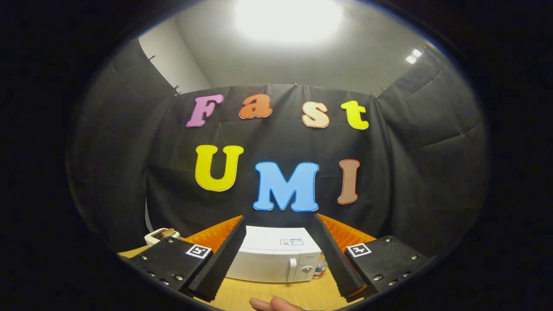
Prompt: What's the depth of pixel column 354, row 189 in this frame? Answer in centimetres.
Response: 71.5 cm.

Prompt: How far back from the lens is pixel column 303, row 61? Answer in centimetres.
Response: 157.6 cm.

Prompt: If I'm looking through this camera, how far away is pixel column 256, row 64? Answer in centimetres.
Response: 169.8 cm.

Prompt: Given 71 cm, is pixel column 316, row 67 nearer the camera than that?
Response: No.

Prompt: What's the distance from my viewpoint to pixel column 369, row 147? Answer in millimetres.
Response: 776 mm.

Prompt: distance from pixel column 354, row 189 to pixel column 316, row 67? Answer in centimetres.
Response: 205.3 cm.

